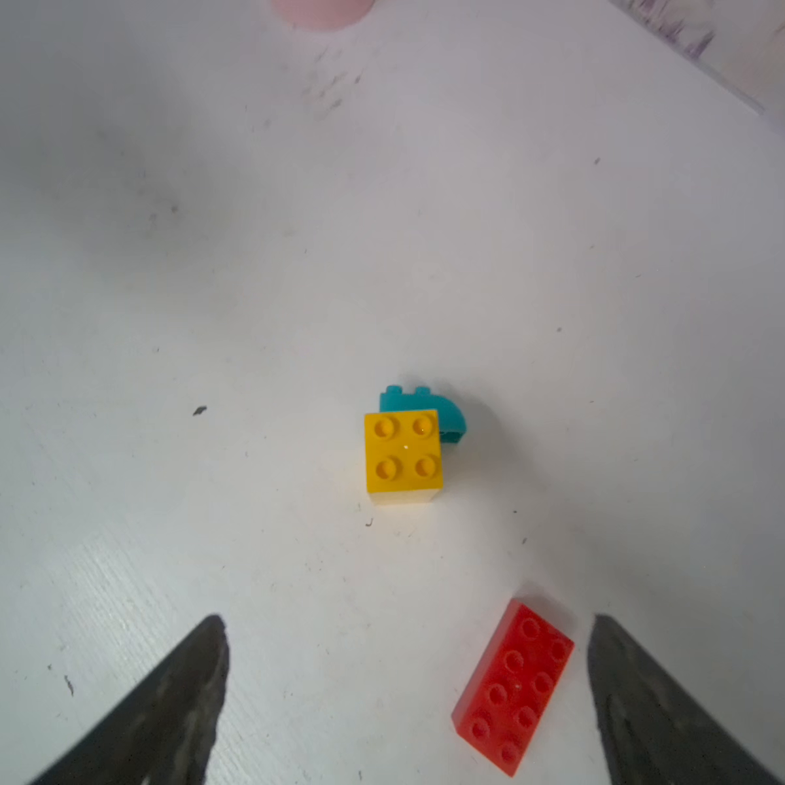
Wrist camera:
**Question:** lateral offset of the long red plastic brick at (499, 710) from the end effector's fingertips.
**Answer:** Right 4.7 cm.

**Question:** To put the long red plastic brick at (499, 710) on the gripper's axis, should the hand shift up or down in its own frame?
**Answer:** Down.

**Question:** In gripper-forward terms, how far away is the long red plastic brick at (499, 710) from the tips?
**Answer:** 6.2 cm.

